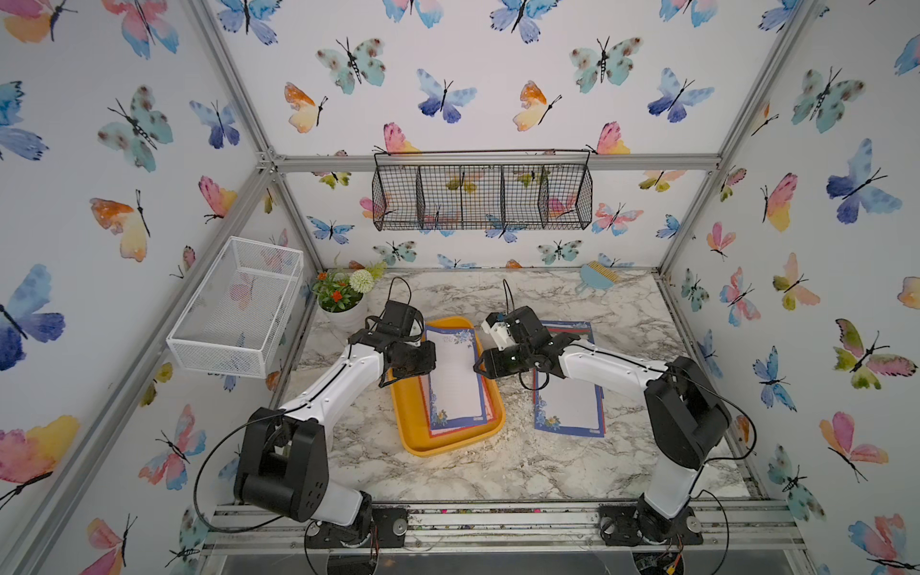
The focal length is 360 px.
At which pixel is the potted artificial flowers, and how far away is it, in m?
(341, 296), 0.964 m
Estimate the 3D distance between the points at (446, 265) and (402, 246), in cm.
16.5
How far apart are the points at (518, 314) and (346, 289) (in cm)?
51.6
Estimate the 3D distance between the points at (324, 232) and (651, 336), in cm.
105.8
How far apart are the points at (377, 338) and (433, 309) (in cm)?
50.3
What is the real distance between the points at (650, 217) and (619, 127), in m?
0.325
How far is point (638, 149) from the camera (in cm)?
94.8
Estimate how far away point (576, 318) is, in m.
1.108
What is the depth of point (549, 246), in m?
1.213
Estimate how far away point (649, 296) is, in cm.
116.3
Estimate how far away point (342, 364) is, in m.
0.554
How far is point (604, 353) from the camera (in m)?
0.596
